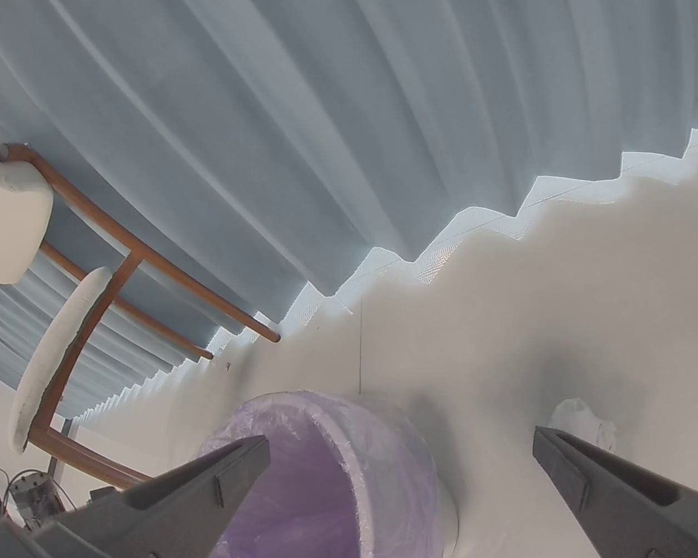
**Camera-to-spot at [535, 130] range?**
About 431 mm

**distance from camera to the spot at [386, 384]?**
About 471 mm

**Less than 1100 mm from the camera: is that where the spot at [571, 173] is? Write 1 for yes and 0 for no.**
1

